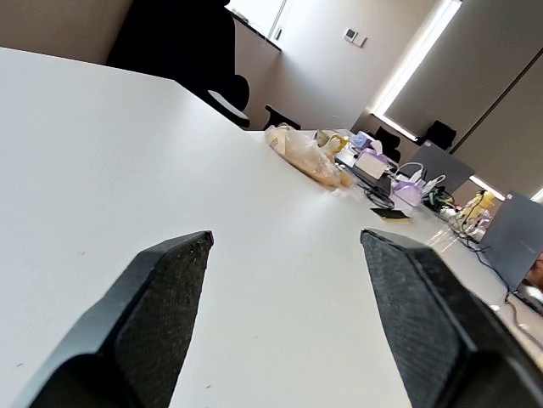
(1) How far from the camera would you say point (14, 391) is? Roughly is fine. Spell it out.
Solution: Eleven centimetres
(2) Need depth of point (232, 201) from the camera. Roughly is fine. Spell it out.
Solution: Thirty-two centimetres
(3) What's the camera's distance to point (25, 234)? Roughly is fine. Spell it out.
Solution: Sixteen centimetres
(4) How far is point (170, 190) from where the picture was taken? Roughly is fine. Spell it out.
Solution: Twenty-eight centimetres
